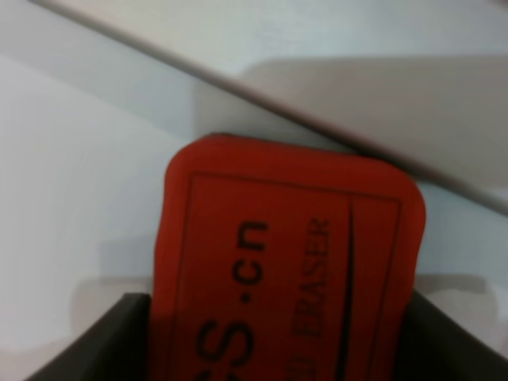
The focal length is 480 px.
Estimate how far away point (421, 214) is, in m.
0.101
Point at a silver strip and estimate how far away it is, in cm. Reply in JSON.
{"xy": [333, 128], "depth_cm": 11.9}
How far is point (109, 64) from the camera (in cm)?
11.7
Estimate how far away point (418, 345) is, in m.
0.097
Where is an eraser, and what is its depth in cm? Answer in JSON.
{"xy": [286, 263], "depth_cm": 10.2}
